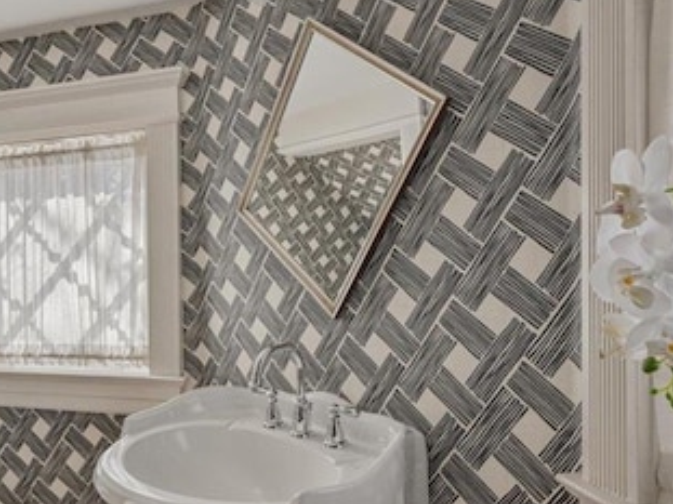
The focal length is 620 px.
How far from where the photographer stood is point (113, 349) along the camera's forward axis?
2296 millimetres

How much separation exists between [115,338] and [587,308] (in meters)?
1.77

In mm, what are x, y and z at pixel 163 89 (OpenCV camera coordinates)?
(-634, -588, 2222)

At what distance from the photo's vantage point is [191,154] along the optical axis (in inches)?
87.2

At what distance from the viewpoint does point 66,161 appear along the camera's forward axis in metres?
2.37

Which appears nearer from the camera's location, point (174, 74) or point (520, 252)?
point (520, 252)

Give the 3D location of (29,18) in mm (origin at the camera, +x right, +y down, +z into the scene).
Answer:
(-1173, -887, 2303)

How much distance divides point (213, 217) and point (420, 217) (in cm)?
93

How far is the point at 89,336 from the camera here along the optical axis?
91.5 inches

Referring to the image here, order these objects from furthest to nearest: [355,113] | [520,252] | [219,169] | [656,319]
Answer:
[219,169] → [355,113] → [520,252] → [656,319]

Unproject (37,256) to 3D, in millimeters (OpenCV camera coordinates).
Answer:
(-1203, 19, 2401)

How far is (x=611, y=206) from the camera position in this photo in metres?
0.66

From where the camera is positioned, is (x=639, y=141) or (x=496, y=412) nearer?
(x=639, y=141)

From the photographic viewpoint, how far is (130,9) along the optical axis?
227 centimetres

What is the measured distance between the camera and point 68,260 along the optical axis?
2.36m

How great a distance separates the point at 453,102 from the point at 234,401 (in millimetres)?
1116

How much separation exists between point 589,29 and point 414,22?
1.54 feet

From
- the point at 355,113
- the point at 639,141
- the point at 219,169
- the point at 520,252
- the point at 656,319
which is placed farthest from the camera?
the point at 219,169

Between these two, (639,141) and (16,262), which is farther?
(16,262)

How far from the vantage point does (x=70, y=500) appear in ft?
7.61

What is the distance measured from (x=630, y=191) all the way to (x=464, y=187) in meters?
0.71

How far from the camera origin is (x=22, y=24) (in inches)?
92.8

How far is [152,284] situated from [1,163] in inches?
35.0
